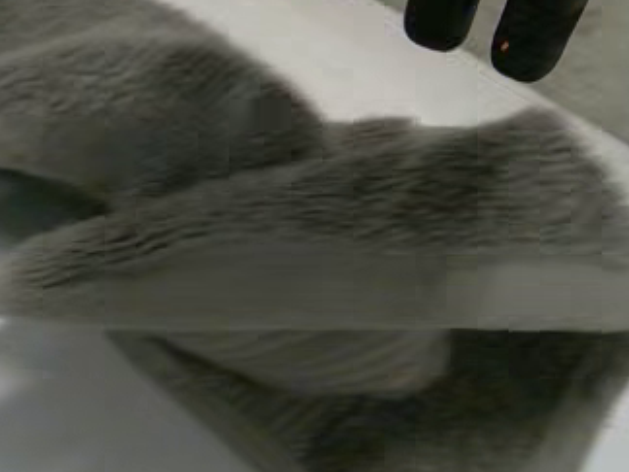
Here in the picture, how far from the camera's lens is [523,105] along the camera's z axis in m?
0.665

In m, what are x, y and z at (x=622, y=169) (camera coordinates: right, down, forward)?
(0.241, -0.053, 0.635)

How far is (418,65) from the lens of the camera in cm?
64.4

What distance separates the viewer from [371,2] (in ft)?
2.342

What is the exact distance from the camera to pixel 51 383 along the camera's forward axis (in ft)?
0.884

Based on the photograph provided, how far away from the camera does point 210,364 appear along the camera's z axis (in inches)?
11.84

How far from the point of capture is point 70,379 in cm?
27.4

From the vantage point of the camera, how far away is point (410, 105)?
582 millimetres

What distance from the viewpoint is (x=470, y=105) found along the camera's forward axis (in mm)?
622

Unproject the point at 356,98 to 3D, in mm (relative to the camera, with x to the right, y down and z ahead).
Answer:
(29, -100, 558)

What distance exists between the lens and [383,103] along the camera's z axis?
56.5cm
